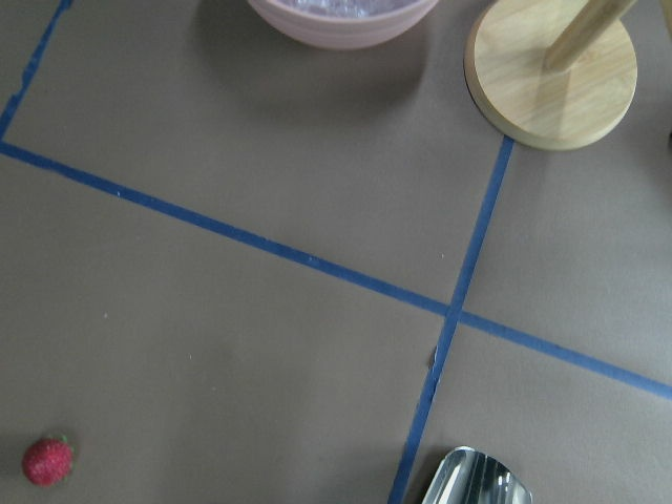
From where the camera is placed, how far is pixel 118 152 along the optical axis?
37.1 cm

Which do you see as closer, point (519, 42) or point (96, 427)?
point (96, 427)

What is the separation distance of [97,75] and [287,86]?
147 millimetres

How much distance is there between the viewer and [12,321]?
0.357m

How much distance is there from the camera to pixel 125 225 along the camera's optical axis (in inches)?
14.40

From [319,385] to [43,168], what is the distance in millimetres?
267

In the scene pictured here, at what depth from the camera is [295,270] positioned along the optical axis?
1.208 ft

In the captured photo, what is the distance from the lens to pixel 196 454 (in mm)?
356

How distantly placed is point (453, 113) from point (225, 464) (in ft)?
1.045

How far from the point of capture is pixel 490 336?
0.369 metres

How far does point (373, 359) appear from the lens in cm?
36.5

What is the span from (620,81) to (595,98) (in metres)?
0.025

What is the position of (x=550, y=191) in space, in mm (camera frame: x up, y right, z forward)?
(46, 169, 380)

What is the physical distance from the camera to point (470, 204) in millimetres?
378

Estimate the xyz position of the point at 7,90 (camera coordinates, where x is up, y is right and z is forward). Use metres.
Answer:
(0.123, -0.254, 0.372)

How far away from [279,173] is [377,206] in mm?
79

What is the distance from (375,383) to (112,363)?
0.641 ft

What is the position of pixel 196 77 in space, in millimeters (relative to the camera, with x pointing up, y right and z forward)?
(135, -109, 377)

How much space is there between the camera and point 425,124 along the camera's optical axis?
38.1cm
